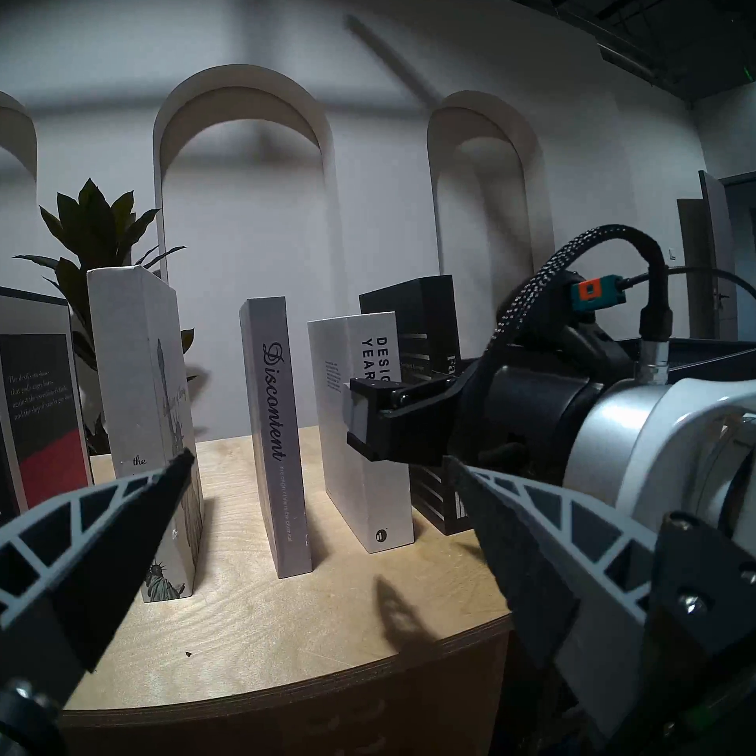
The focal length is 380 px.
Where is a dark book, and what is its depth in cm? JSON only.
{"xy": [15, 419], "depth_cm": 27.7}
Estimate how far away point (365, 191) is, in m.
1.745
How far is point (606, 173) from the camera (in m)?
2.157
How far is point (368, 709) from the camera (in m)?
0.237
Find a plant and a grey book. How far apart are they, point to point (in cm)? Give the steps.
Plant: at (99, 232), depth ≈ 120.0 cm
Grey book: at (263, 316), depth ≈ 29.8 cm
Difference in the image plane ≈ 80.8 cm
Depth difference = 120.0 − 29.8 = 90.2 cm
Total distance = √(difference in the image plane² + depth difference²) = √(80.8² + 90.2²) = 121.1 cm
